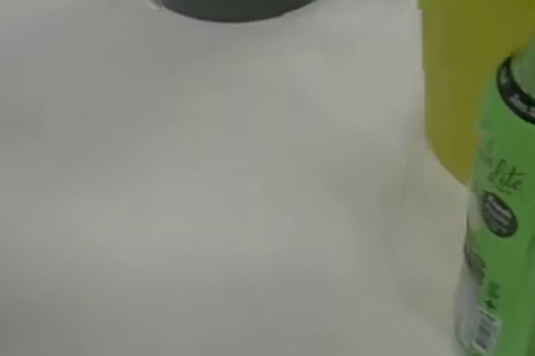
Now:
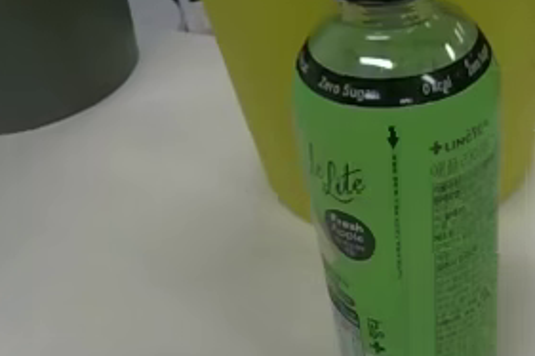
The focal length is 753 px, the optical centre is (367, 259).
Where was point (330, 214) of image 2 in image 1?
[488, 195]
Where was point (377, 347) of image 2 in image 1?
[490, 304]
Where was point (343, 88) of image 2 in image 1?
[530, 108]
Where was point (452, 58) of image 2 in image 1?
out of view
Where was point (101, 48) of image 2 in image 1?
out of view
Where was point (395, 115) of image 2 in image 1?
out of view
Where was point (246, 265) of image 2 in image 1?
[391, 197]
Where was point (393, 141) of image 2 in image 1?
out of view
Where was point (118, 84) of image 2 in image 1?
out of view
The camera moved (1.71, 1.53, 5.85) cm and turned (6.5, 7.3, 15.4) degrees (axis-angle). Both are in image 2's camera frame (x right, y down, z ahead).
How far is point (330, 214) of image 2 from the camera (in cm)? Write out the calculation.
Match in image 1: (488, 195)
Lens distortion: small
With the camera's turn undone = (488, 195) rotated by (-6.5, -7.3, -15.4) degrees = (382, 263)
Shift in x = 382 − 330 = 52 px
Pixels from centre = 382 − 367 = 15 px
Depth = (focal length × move right − pixels from centre × move ahead) ÷ shift = (753 × 1.71 − 15 × 5.85) ÷ 52 = (1287.63 − 87.75) ÷ 52 = 1199.88 ÷ 52 = 23.1 cm
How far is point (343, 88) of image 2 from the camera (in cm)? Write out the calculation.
Match in image 1: (530, 108)
Lens distortion: small
With the camera's turn undone = (530, 108) rotated by (-6.5, -7.3, -15.4) degrees = (398, 172)
Shift in y = 172 − 88 = 84 px
Pixels from centre = 172 − 259 = -87 px
Depth = (focal length × move down − pixels from centre × move ahead) ÷ shift = (753 × 1.53 − (-87) × 5.85) ÷ 84 = (1152.09 − (-508.95)) ÷ 84 = 1661.04 ÷ 84 = 19.8 cm
